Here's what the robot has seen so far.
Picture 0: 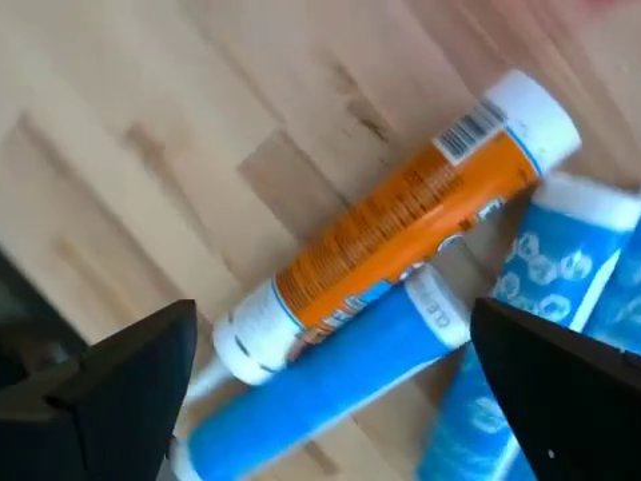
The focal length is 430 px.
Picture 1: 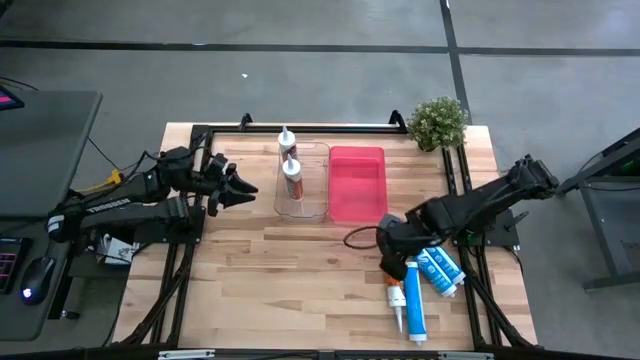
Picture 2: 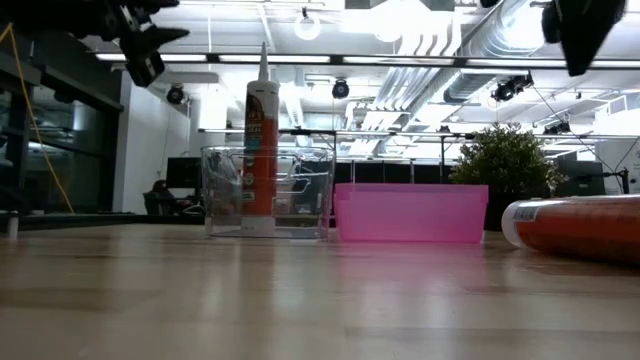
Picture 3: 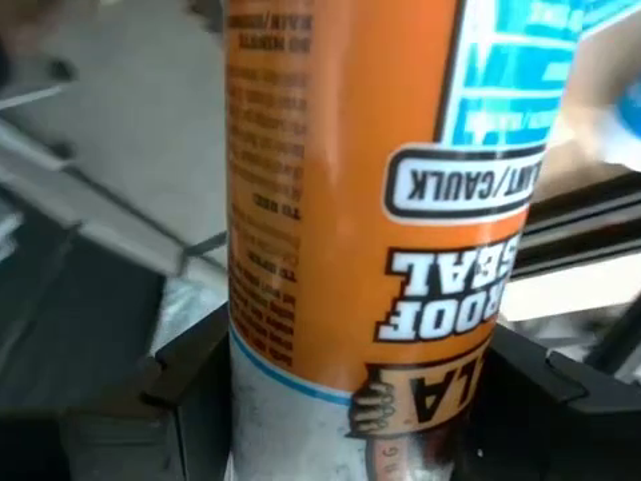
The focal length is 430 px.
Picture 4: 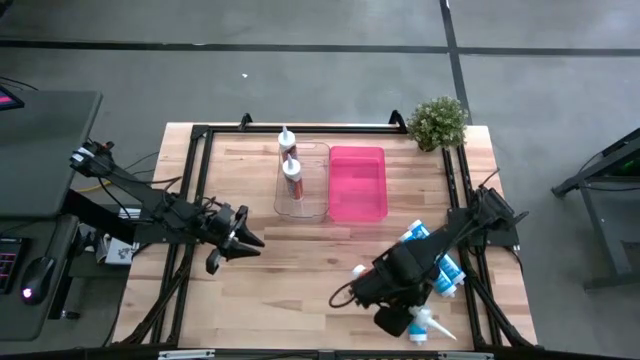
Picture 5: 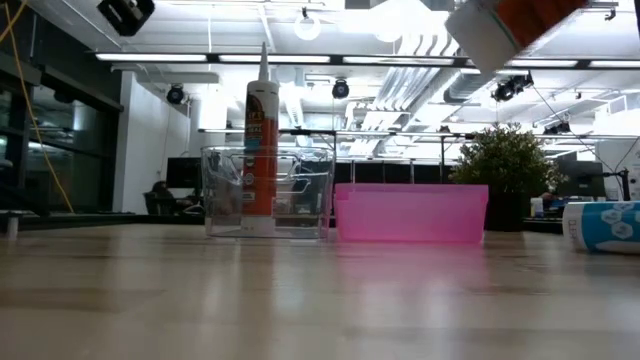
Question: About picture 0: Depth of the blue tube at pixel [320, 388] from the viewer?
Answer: The blue tube at pixel [320, 388] sits about 0.244 m away.

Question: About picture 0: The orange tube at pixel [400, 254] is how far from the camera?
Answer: Somewhere near 0.214 m.

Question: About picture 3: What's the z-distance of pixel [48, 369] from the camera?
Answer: 1.652 m, roughly.

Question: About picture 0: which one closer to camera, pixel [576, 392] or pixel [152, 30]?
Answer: Pixel [576, 392] is closest.

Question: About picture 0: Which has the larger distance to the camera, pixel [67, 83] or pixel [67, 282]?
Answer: The farther one is pixel [67, 282].

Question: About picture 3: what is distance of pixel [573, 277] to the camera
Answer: I'd say 0.385 m.

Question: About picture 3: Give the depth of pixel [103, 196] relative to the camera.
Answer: I'd say 1.791 m.

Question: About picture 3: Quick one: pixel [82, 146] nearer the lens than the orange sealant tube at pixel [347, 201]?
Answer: Nope

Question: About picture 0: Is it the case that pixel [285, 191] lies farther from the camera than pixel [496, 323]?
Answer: Yep

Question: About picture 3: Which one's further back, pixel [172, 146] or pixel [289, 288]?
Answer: Pixel [172, 146] is farther.

